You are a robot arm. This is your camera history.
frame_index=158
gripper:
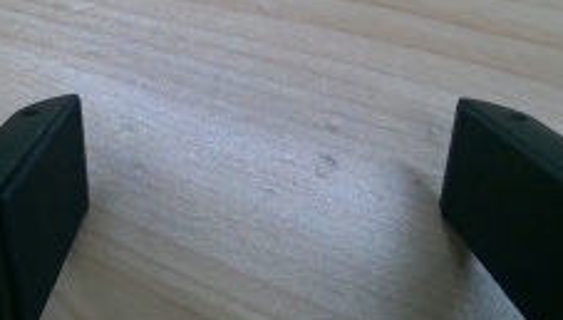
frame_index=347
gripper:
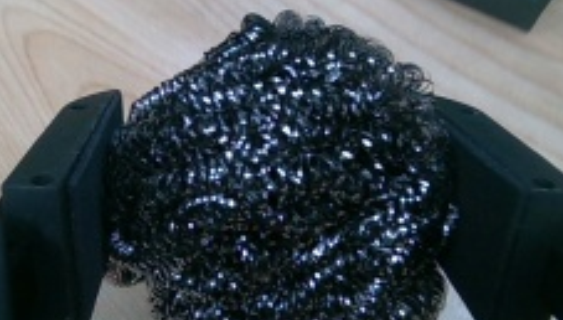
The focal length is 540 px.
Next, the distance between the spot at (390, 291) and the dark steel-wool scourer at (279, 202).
roughly 2.1 centimeters
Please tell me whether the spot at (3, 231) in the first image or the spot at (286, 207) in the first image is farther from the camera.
It would be the spot at (286, 207) in the first image.
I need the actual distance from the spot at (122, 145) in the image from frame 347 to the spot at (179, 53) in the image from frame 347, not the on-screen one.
approx 7.9 centimeters
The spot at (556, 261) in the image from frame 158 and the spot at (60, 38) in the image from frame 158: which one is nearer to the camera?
The spot at (556, 261) in the image from frame 158 is closer to the camera.
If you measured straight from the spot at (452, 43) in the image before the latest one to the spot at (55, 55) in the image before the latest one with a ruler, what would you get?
Close to 8.9 centimeters.
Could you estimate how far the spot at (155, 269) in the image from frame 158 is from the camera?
9.7 centimeters from the camera.
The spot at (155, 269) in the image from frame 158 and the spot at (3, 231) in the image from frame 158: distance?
roughly 3.9 centimeters
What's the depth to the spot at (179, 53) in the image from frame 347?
I'd say 16.0 centimeters.
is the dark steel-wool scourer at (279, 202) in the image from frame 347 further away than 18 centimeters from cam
Nope.
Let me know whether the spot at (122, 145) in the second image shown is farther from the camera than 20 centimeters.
Nope.
